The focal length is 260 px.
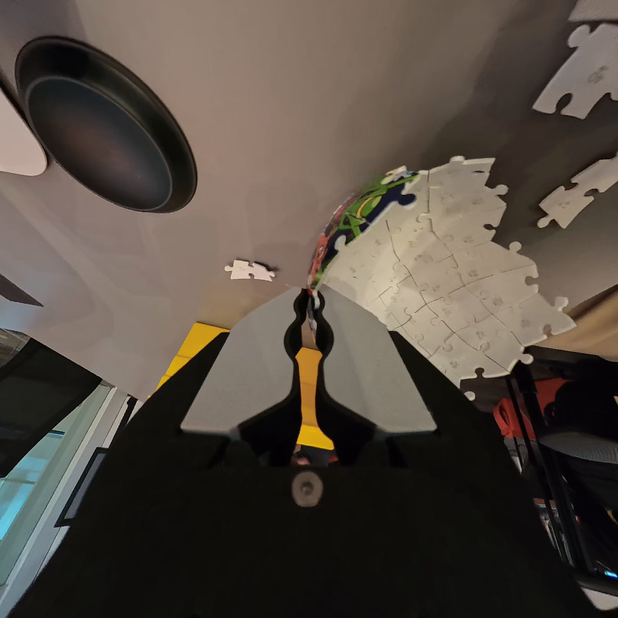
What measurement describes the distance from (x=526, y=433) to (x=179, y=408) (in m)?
2.400

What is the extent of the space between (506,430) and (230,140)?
8.899ft

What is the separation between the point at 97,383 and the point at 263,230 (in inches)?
52.28

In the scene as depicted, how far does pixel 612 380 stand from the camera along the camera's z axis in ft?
3.644

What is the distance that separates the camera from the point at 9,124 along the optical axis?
150mm

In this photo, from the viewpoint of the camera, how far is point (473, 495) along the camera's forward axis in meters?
0.051

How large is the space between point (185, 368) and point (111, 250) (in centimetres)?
22.9

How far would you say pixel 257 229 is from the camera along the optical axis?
7.67 inches

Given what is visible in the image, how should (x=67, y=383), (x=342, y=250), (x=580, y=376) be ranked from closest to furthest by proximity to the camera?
(x=342, y=250), (x=67, y=383), (x=580, y=376)

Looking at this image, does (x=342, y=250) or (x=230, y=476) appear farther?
(x=342, y=250)

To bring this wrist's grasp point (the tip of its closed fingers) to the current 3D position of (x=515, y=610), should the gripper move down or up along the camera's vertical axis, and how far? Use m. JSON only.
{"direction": "down", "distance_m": 0.053}

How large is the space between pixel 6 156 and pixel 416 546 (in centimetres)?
28.2

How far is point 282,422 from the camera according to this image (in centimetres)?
7.0

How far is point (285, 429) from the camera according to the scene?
2.87 inches

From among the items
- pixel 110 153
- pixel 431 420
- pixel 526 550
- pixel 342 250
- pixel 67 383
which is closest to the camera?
pixel 526 550

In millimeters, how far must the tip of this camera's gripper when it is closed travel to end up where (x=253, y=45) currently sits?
110

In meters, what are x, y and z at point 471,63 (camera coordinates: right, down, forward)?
(0.066, -0.100, 0.106)

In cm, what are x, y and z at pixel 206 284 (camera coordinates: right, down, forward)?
(-10.5, -2.6, 26.6)

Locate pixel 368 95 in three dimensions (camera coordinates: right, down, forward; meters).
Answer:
(0.027, -0.098, 0.119)

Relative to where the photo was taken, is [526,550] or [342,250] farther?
[342,250]

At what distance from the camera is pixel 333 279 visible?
17.1 cm

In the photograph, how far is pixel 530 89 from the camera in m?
0.110

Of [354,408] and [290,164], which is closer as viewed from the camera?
[354,408]

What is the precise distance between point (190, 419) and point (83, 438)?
543.7cm

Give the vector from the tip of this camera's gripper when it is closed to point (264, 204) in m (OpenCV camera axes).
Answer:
(-0.031, -0.060, 0.033)

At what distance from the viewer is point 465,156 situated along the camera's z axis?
0.135 m

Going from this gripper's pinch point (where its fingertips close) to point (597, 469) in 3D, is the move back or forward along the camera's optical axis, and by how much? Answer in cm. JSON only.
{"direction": "forward", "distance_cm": 85.2}
